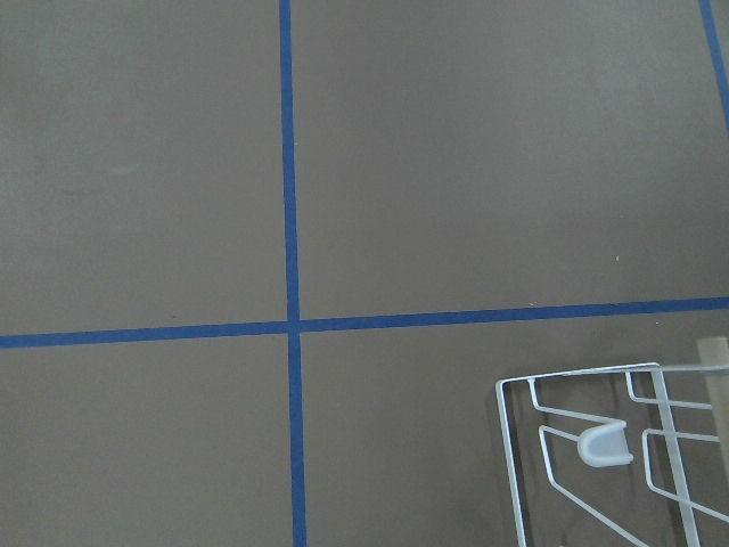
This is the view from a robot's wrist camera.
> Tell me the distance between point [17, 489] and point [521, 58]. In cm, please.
I'd say 55.7 centimeters.
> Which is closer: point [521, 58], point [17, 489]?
Looks like point [17, 489].
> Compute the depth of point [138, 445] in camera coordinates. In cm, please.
Roughly 41.3 centimeters from the viewpoint.
